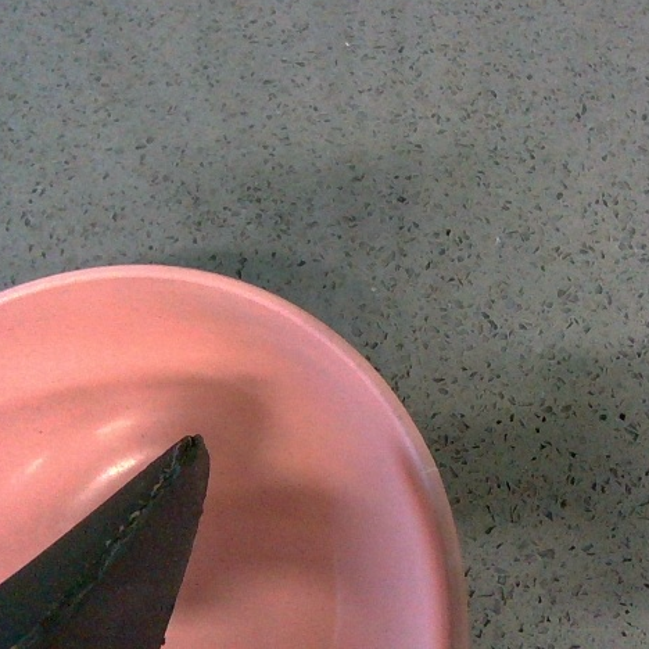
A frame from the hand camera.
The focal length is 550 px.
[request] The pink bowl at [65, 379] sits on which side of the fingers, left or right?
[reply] left
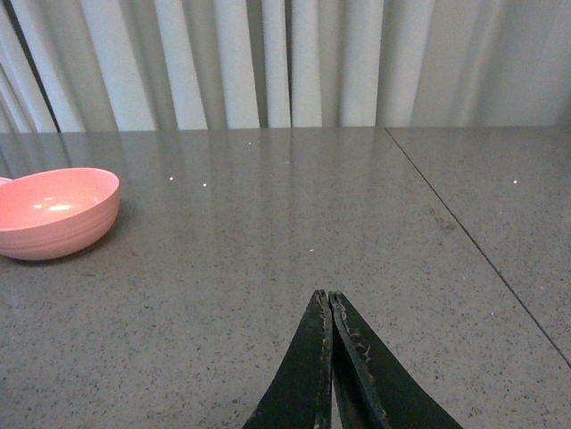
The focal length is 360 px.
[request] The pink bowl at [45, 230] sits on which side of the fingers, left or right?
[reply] left
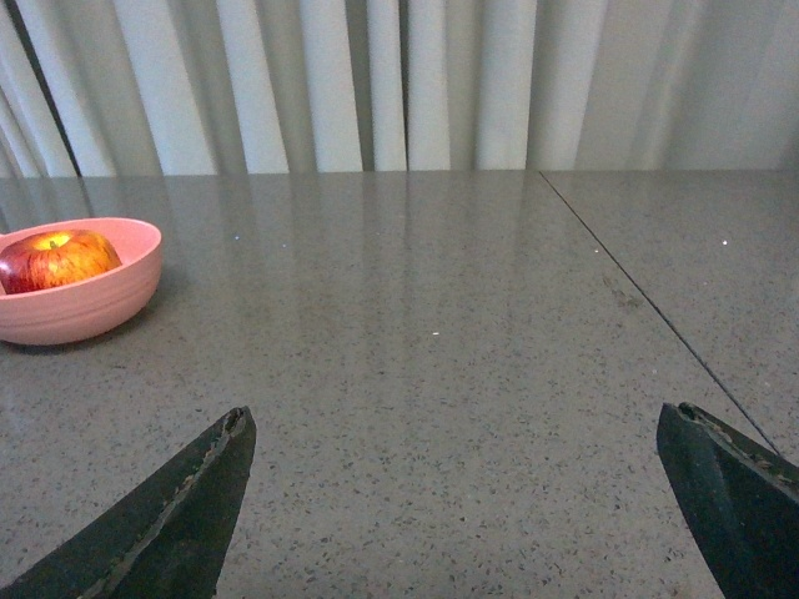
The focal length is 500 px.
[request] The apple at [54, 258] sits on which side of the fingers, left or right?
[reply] left
